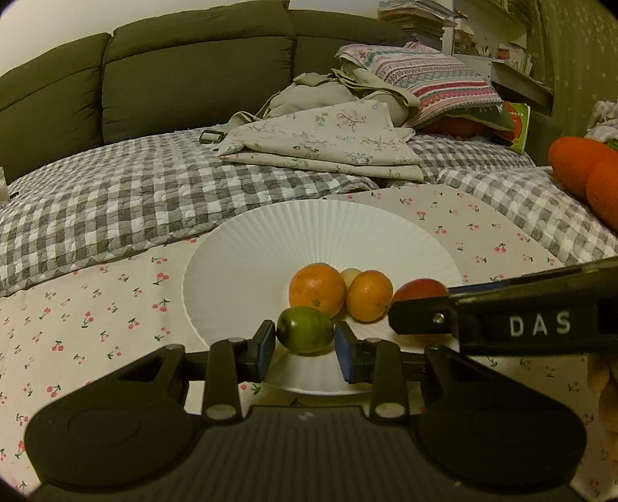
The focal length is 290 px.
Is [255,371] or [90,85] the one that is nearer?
[255,371]

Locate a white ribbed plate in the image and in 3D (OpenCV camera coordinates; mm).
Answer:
[270, 247], at (-32, -11, 265)

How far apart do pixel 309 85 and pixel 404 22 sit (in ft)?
2.323

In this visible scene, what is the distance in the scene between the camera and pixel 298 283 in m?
0.201

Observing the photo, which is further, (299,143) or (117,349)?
(299,143)

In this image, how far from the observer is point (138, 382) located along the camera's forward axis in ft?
0.215

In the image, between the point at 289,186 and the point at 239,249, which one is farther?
the point at 289,186

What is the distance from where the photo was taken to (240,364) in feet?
0.323

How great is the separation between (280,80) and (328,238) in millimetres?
661

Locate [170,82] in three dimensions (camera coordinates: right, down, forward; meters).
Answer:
(-0.375, -0.492, 0.622)

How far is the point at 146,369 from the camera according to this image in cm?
8.0

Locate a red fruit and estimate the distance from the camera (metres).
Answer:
[420, 290], 0.160 metres

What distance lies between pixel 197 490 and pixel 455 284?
0.689ft

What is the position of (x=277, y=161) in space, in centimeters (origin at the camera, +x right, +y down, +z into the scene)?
(-3.7, -13.1, 37.0)

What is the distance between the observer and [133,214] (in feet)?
0.952

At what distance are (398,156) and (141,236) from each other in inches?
14.76

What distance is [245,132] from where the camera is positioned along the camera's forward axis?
1.551ft

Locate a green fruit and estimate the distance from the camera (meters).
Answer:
(305, 330), 0.145 meters

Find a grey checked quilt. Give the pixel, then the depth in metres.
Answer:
[116,201], 0.291 metres

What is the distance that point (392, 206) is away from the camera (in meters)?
0.348

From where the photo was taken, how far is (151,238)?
28.9 cm

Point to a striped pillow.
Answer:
(429, 83)
